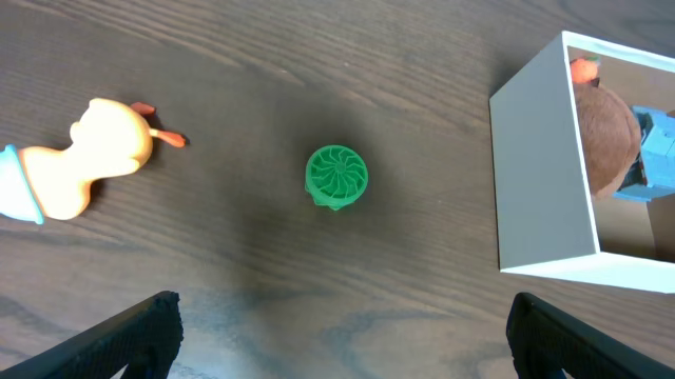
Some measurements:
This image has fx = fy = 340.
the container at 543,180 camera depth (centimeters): 27.0
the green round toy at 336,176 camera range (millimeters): 278
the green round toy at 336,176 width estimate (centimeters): 5.1
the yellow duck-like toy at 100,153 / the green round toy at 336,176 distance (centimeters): 17.0
